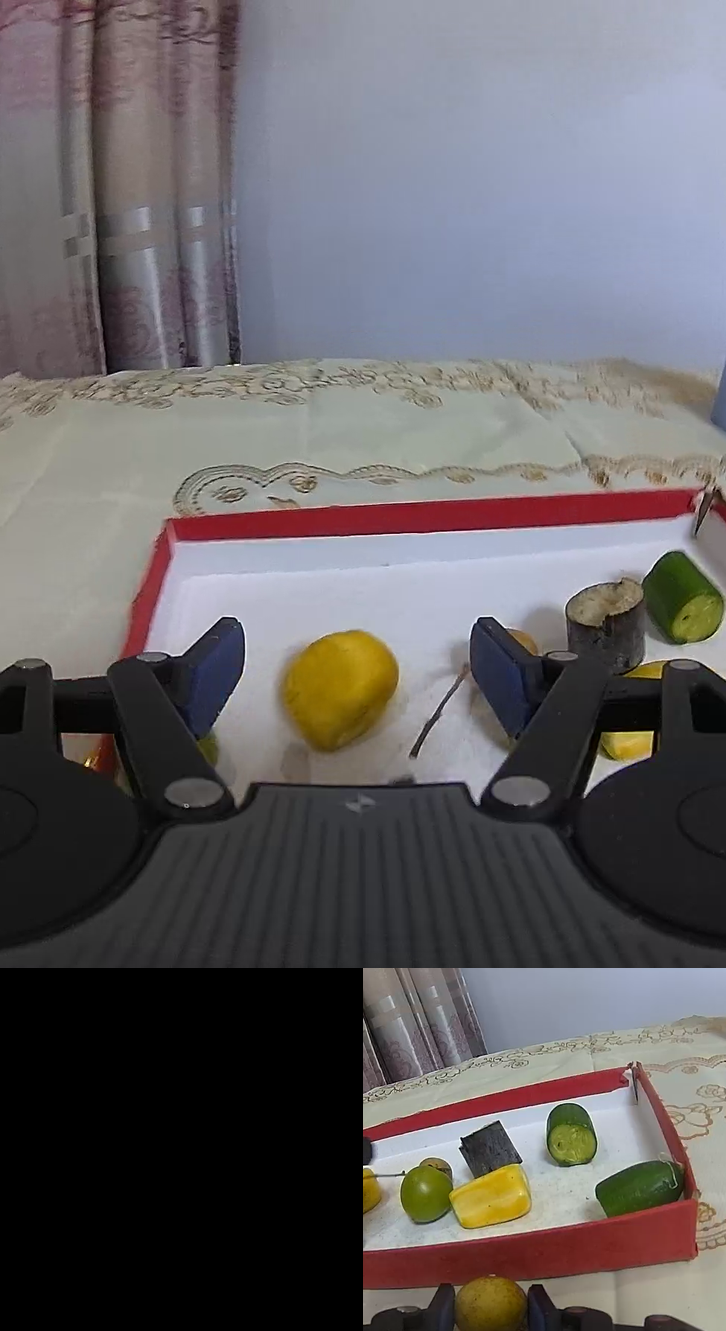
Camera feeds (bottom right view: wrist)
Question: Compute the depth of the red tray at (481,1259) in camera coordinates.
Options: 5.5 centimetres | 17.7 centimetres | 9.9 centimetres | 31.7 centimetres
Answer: 17.7 centimetres

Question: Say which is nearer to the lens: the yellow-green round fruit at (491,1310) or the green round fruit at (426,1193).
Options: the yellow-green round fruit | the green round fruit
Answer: the yellow-green round fruit

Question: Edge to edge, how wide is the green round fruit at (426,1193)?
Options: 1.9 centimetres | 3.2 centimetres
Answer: 3.2 centimetres

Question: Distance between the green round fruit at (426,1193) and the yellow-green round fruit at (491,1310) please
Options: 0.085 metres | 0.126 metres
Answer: 0.126 metres

